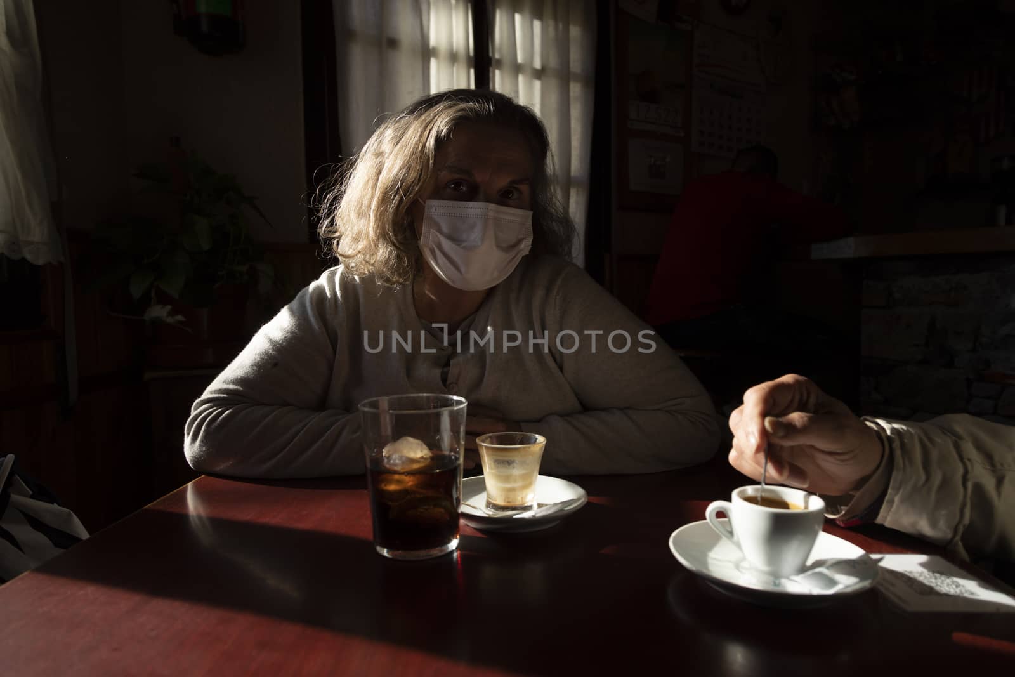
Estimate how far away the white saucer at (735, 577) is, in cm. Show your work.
Edges: (670, 552), (878, 572)
Real span ~ 18.9 cm
Span in the image = sqrt((878 - 670)**2 + (572 - 552)**2) = 209 px
Focal length ~ 650 px
Distance = focal length * real span / span in the image = 650 * 18.9 / 209 = 58.8 cm
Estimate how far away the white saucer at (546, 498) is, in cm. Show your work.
Edges: (460, 504), (586, 503)
Real span ~ 14.7 cm
Span in the image = sqrt((586 - 460)**2 + (504 - 503)**2) = 126 px
Distance = focal length * real span / span in the image = 650 * 14.7 / 126 = 75.8 cm
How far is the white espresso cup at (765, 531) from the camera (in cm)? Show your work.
Edges: (705, 518), (824, 518)
Real span ~ 10.6 cm
Span in the image = 824 - 705 = 119 px
Distance = focal length * real span / span in the image = 650 * 10.6 / 119 = 57.9 cm
